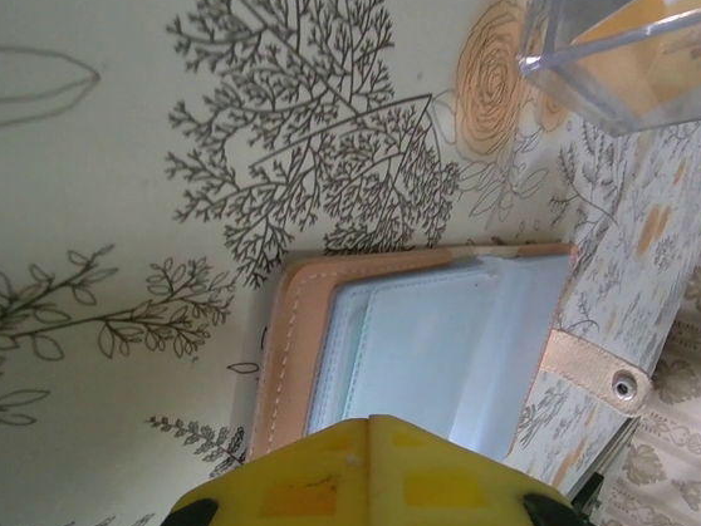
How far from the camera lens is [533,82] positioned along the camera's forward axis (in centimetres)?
13.9

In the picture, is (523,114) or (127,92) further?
(523,114)

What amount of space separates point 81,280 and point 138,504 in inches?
1.80

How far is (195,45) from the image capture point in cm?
6.9

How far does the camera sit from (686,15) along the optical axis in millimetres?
109

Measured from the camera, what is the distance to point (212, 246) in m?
0.082

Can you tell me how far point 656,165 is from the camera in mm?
286

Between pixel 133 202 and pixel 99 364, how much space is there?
2.5 cm

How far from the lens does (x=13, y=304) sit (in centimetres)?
6.3

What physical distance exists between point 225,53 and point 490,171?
0.301 feet

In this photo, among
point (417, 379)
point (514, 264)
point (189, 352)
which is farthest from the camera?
point (514, 264)

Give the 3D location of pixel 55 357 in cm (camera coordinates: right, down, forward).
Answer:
(-4.2, 1.3, 6.9)

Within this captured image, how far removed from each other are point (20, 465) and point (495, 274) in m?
0.121

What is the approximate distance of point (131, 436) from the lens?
8.3 centimetres

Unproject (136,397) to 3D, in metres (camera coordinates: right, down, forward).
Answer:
(-0.035, 0.022, 0.081)

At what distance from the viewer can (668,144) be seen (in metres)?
0.294

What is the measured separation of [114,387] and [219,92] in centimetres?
4.9

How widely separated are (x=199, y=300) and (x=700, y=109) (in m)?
0.190

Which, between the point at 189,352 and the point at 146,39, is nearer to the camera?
the point at 146,39

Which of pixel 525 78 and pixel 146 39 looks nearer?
pixel 146 39

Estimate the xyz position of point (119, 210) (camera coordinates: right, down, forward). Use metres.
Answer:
(-0.032, -0.007, 0.069)

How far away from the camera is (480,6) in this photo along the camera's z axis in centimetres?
11.3

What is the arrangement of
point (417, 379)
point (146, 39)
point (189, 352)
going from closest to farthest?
point (146, 39)
point (189, 352)
point (417, 379)
